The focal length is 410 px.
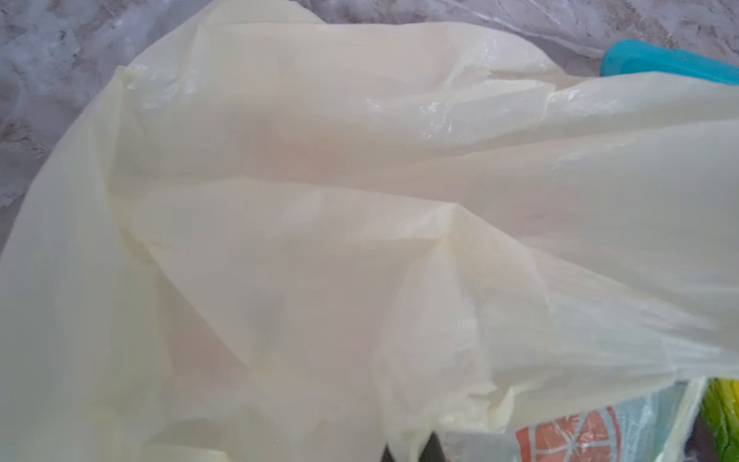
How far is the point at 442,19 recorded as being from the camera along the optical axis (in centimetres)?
36.8

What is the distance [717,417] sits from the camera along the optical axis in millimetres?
253

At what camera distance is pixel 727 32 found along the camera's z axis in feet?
1.453

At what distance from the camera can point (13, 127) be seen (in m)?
0.280

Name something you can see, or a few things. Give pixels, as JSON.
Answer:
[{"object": "plastic bag", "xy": [346, 220]}]

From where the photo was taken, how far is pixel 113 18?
12.30 inches

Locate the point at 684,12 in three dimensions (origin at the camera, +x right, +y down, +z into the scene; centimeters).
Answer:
(37.3, -24.2, 43.8)

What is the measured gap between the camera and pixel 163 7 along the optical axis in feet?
1.056

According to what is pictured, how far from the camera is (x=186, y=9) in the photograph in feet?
1.064

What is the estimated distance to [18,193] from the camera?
0.269 meters

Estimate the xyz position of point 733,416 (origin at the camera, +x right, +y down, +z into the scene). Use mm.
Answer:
(243, 115, 246)
